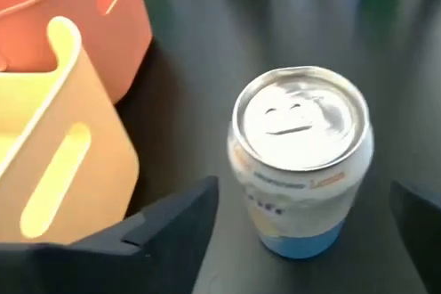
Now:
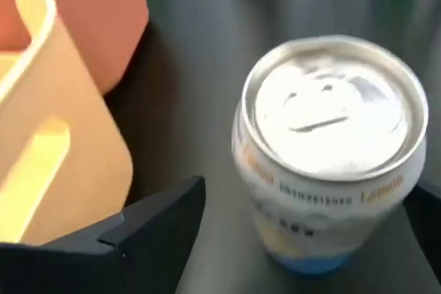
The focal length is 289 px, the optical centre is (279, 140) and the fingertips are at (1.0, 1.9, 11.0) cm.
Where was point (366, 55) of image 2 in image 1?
[328, 79]
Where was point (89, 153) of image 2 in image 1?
[104, 151]
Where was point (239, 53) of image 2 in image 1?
[238, 65]
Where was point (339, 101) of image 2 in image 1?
[305, 115]
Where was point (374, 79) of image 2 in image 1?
[332, 97]
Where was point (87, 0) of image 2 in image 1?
[99, 25]
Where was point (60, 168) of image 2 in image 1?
[82, 164]
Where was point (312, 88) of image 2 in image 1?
[285, 105]
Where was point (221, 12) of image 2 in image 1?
[220, 30]
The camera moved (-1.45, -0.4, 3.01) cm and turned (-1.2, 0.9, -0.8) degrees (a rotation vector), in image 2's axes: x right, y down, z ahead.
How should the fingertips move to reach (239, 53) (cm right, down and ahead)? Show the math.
In image 1: (238, 65)
Lens distortion: small
With the camera's turn undone = (238, 65) rotated by (1.2, -0.9, 0.8) degrees = (234, 58)
Shift in x = 234 − 239 = -5 px, too small to triangulate
Depth by eye ≈ 27.5 cm
Right of the camera = (x − centre x) × depth ÷ focal length = (239 − 279) × 27.5 ÷ 289 = -3.8 cm
Down from the camera = (y − centre y) × depth ÷ focal length = (53 − 140) × 27.5 ÷ 289 = -8.3 cm
Offset = (right, down, depth) − fingertips = (-3.8, -8.3, 27.5) − (1.0, 1.9, 11.0) = (-4.8, -10.2, 16.5) cm
Would closing now pinch that exact spot? no
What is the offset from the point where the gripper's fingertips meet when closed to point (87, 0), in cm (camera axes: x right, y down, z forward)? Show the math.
In image 1: (99, 25)
Lens distortion: small
With the camera's turn undone = (99, 25) rotated by (1.2, -0.9, 0.8) degrees = (93, 14)
Shift in y = 14 − 0 = 14 px
Pixels from centre = 14 − 140 = -126 px
Depth = (focal length × move down − pixels from centre × move ahead) ÷ shift = (289 × (-0.4) − (-126) × 3.01) ÷ 14 = (-115.6 − (-379.26)) ÷ 14 = 263.66 ÷ 14 = 18.8 cm
Right of the camera ≈ -12.6 cm
Down from the camera ≈ -9.3 cm
Offset = (right, down, depth) − fingertips = (-12.6, -9.3, 18.8) − (1.0, 1.9, 11.0) = (-13.6, -11.2, 7.8) cm
Would closing now pinch that exact spot? no
